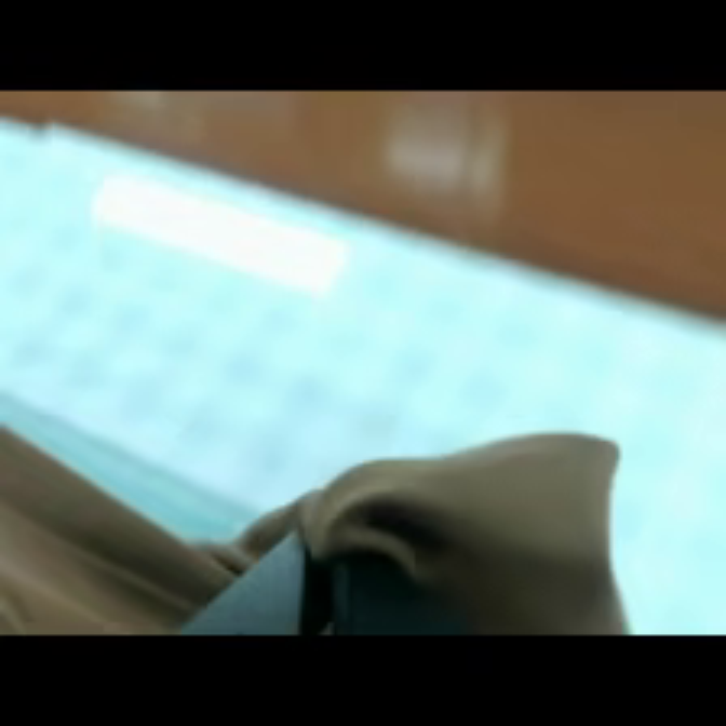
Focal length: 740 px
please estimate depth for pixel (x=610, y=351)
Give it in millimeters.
710
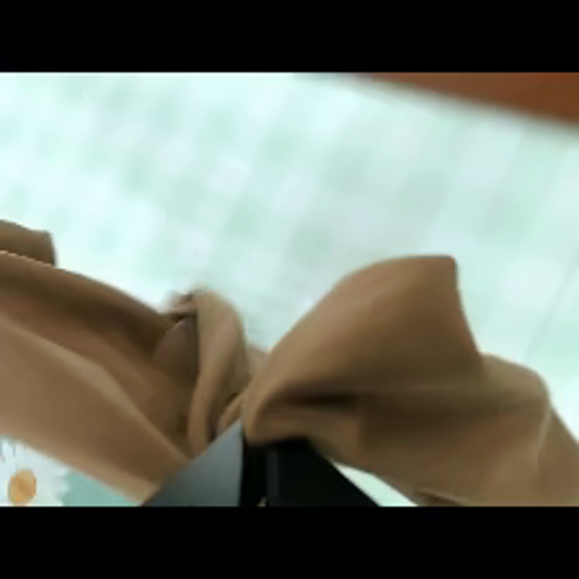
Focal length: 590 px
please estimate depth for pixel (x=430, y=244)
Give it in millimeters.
480
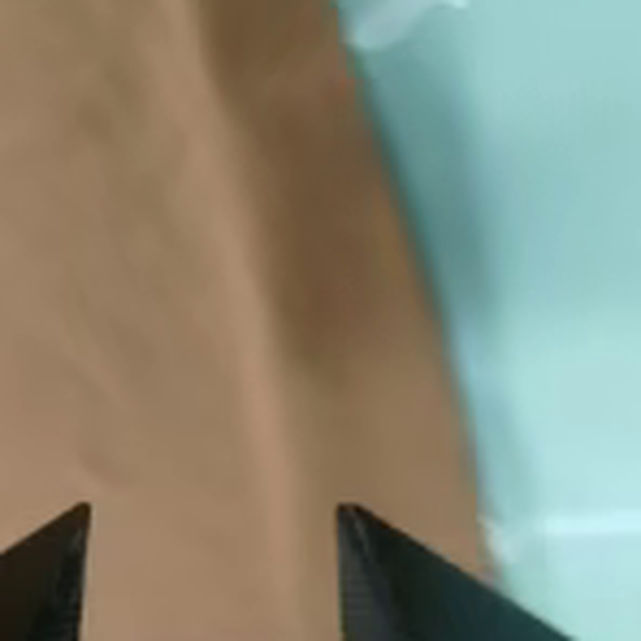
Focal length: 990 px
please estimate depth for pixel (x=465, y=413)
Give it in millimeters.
227
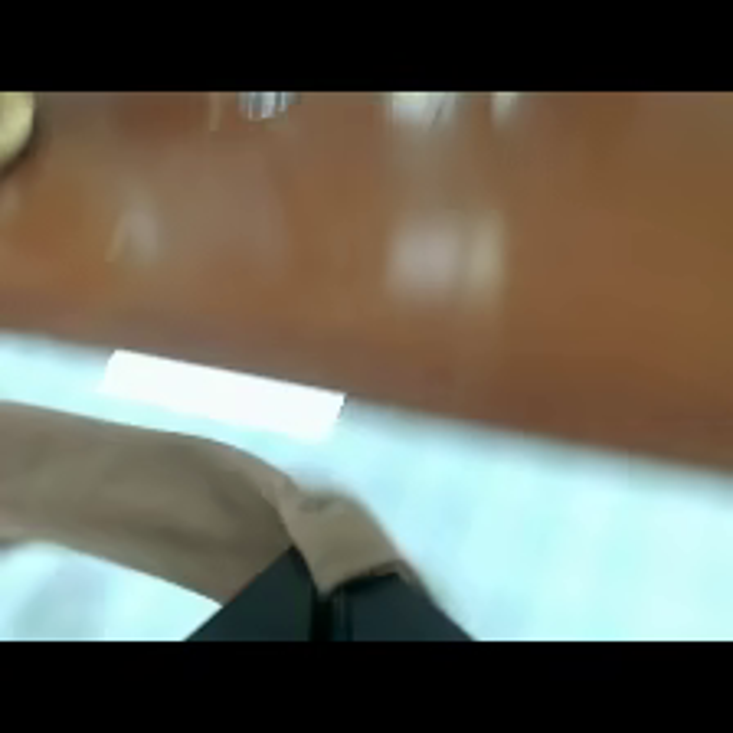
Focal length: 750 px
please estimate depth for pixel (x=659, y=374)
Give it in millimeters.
727
